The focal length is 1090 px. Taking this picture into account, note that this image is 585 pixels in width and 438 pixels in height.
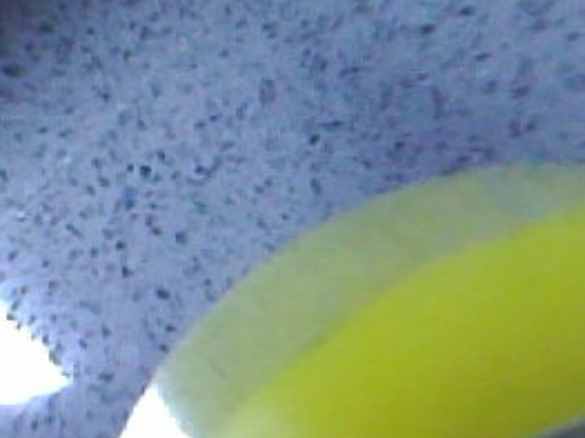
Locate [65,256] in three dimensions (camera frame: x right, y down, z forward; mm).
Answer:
(-41, 7, 193)

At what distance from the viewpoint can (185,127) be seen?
0.196 m

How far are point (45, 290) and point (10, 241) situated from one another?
11mm

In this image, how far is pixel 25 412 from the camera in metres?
0.191

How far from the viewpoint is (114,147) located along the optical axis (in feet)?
0.639

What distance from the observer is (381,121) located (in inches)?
7.78

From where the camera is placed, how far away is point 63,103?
0.639 ft

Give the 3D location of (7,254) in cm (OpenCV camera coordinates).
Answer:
(-5.1, 0.6, 19.2)

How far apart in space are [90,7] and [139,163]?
0.030m

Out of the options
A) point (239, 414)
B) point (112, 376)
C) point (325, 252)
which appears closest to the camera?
point (239, 414)

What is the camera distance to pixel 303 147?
19.6 centimetres

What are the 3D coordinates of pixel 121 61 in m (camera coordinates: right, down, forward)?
(-0.031, -0.029, 0.196)

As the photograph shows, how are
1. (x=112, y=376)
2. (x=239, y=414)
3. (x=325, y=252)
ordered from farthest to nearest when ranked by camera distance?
(x=112, y=376) → (x=325, y=252) → (x=239, y=414)

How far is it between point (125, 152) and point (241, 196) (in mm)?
22

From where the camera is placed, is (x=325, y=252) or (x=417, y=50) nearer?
(x=325, y=252)

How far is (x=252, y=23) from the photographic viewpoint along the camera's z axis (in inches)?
7.77

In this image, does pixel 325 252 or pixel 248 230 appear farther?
pixel 248 230

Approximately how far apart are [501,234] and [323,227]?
6.6 cm

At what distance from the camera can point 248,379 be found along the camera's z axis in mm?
80

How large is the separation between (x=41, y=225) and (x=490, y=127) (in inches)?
3.21

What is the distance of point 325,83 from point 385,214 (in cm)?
8.7

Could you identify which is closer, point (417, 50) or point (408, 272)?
point (408, 272)

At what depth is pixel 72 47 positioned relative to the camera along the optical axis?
0.641 feet
